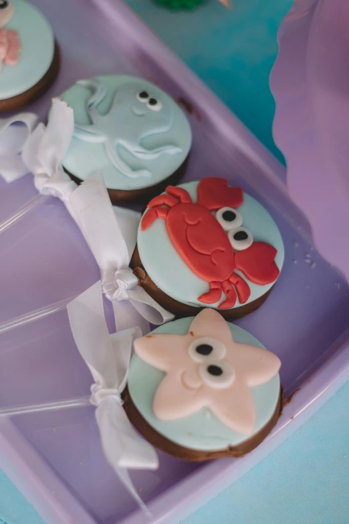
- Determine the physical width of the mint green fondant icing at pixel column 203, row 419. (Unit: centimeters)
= 4.6
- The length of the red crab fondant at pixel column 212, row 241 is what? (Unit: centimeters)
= 4.6
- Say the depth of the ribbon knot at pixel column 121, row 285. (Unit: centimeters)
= 27.9
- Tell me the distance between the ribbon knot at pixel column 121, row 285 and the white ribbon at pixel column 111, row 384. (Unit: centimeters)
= 3.6
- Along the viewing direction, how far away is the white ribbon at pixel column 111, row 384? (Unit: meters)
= 0.262
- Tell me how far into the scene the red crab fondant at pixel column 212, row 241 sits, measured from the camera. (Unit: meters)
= 0.281
